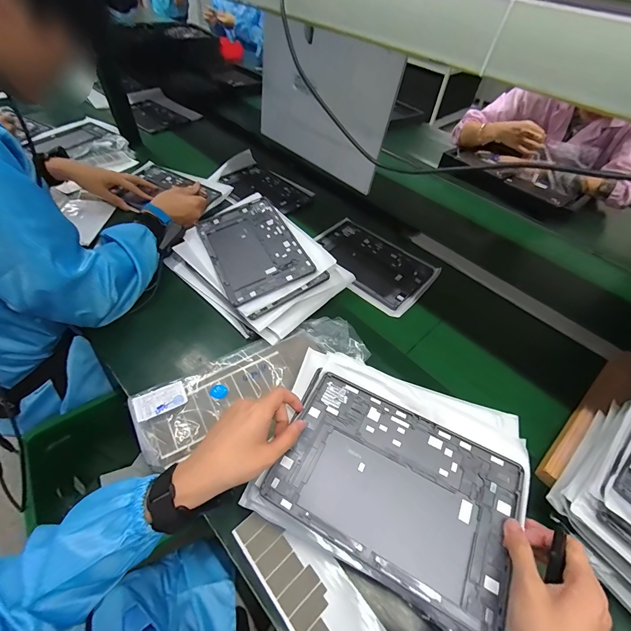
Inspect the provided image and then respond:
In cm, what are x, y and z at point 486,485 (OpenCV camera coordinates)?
(19.3, 19.2, 36.1)

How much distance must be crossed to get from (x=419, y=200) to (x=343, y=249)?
24.67 inches

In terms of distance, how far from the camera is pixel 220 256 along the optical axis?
636 mm

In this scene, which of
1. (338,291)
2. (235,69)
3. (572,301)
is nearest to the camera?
(338,291)

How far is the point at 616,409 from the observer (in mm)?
463

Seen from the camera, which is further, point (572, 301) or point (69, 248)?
point (572, 301)

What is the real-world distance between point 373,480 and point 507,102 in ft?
4.011

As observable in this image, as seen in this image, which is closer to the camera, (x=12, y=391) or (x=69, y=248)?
(x=69, y=248)

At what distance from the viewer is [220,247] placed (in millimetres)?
651

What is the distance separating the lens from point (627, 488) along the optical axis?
361 mm

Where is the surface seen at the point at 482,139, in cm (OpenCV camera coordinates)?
(52.8, -55.9, 101.3)

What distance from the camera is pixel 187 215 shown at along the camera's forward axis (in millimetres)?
684

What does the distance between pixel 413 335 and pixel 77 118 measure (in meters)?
1.264

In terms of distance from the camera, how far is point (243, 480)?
326 millimetres

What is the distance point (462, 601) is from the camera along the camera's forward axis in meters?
0.303

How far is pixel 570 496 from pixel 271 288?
508 mm

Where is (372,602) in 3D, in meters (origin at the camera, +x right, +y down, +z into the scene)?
(0.065, 0.332, 0.370)

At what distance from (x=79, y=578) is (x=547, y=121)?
1.454 metres

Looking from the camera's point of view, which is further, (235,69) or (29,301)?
(235,69)

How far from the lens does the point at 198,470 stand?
0.315 metres

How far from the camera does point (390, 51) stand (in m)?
0.602

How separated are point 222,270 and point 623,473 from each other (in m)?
0.643

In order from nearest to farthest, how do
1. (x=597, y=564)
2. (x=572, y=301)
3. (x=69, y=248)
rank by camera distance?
(x=597, y=564) → (x=69, y=248) → (x=572, y=301)
